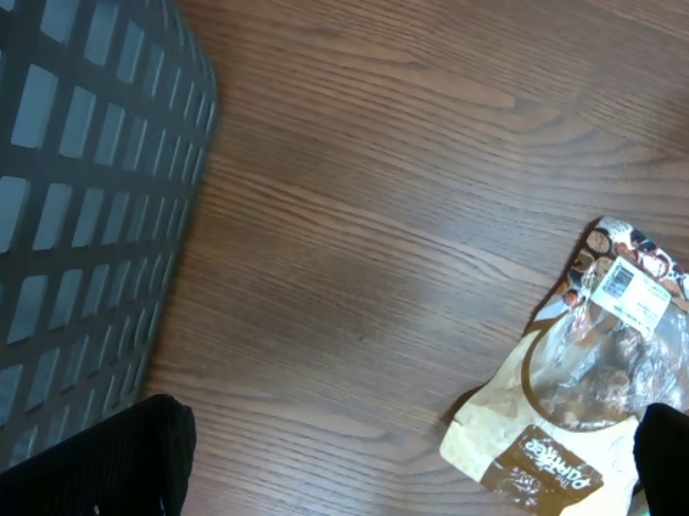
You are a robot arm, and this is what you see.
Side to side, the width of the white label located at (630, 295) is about 4.9 cm.
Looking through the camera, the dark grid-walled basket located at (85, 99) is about 18.0 cm away.
